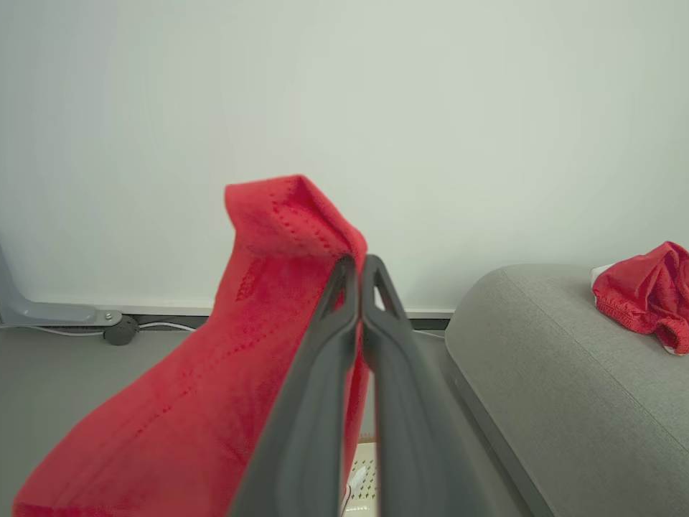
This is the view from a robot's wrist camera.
Distance of the surface at (x=416, y=80) from the lens (mm)?
Around 549 millimeters
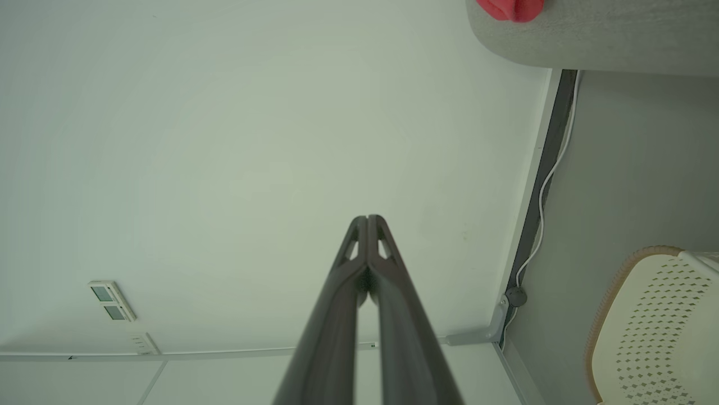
Distance of the surface at (x=267, y=207) from the lens (mm)?
Around 650 millimeters
